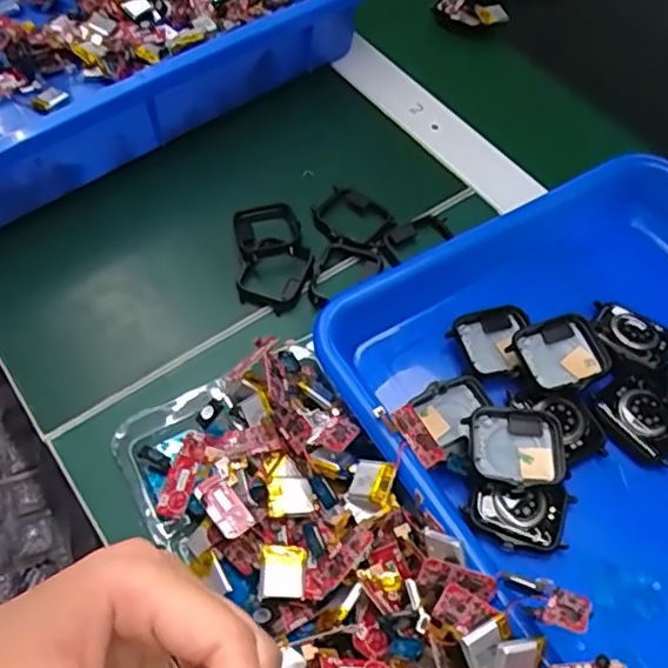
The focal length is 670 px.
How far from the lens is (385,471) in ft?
0.94

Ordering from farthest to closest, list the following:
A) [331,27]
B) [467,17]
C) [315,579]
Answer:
[467,17] > [331,27] > [315,579]

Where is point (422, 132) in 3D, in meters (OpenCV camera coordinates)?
(0.062, -0.140, 0.466)

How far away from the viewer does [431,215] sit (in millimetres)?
414

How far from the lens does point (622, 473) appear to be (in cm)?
31.2

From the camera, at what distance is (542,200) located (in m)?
0.37

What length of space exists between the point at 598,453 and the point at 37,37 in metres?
0.47

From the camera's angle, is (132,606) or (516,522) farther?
(516,522)

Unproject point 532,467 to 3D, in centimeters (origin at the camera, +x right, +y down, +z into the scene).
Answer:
(9.0, 6.1, 30.6)

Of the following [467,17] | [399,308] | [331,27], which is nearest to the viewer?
[399,308]

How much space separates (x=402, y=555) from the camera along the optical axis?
0.29 metres

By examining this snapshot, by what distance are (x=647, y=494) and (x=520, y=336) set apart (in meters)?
0.09

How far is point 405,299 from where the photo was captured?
35.1 centimetres

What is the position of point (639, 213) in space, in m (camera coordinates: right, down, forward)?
(0.177, -0.070, 0.389)

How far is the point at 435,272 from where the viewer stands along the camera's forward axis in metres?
0.35

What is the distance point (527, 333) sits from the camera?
334 millimetres

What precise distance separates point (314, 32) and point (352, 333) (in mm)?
225

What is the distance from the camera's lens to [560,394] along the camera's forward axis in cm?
32.3

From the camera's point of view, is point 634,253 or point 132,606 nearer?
point 132,606

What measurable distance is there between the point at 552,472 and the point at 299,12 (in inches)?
12.35

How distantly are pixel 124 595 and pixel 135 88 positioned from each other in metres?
0.29

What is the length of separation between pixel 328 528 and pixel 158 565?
0.339 ft
